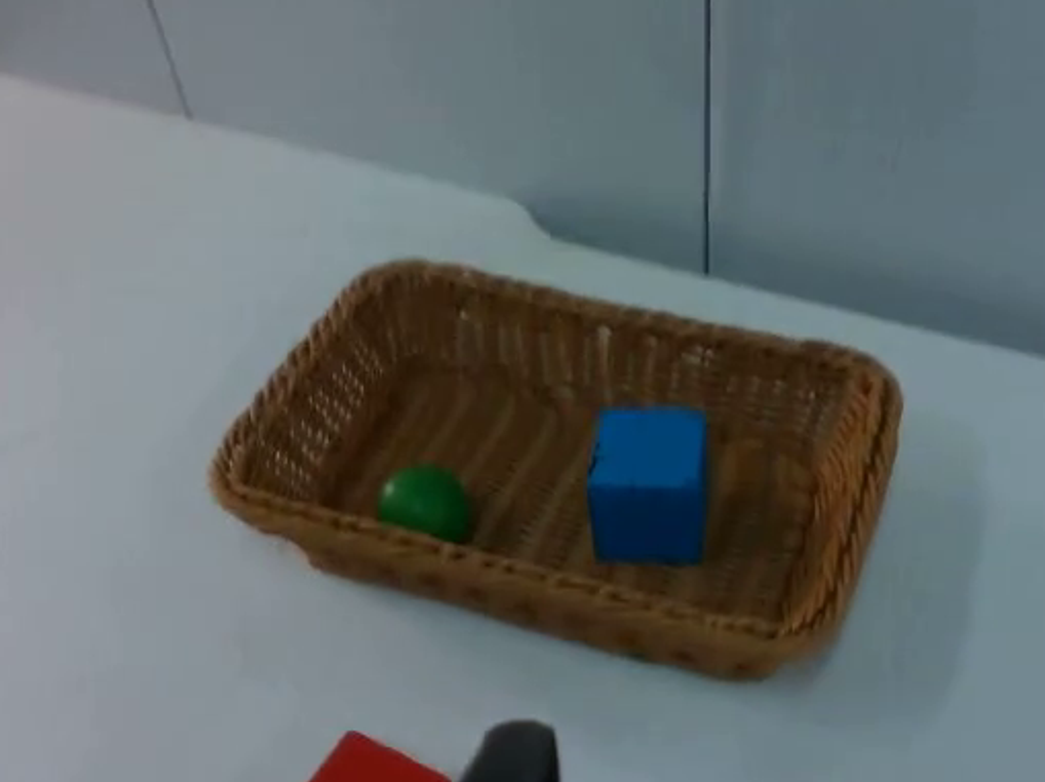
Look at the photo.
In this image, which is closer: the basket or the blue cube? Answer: blue cube
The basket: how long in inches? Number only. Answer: 11.4
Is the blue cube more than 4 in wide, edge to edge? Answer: No.
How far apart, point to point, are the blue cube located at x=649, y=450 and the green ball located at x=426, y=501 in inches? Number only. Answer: 4.1
